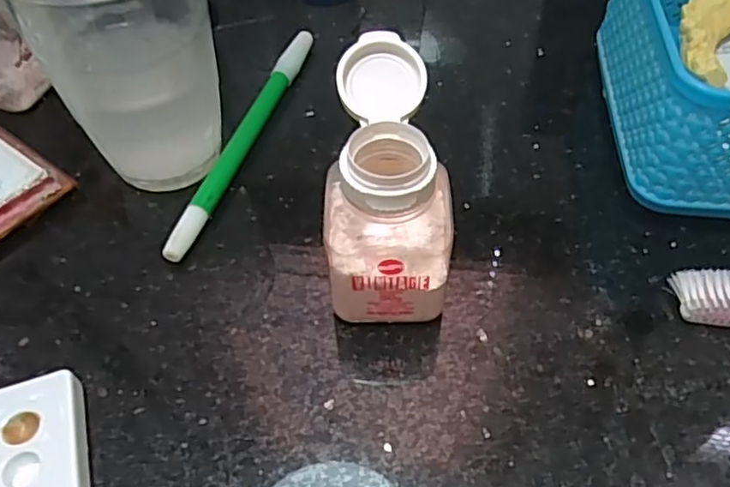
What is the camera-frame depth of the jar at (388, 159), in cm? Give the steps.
Edges: (388, 31), (387, 322)
Real size across the view ≈ 10.0 cm
Size in the image = √((388 − 387)² + (322 − 31)²) = 291 px
Focal length ≈ 630 px
Depth = focal length × real size / size in the image = 630 × 10.0 / 291 = 21.6 cm
